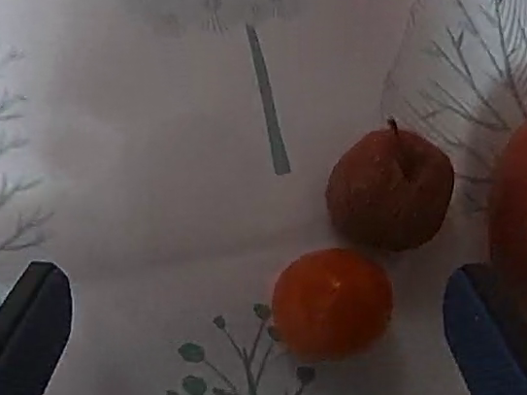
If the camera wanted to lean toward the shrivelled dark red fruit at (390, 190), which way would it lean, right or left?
right
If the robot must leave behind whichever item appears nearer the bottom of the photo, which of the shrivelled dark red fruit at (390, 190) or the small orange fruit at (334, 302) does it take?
the shrivelled dark red fruit
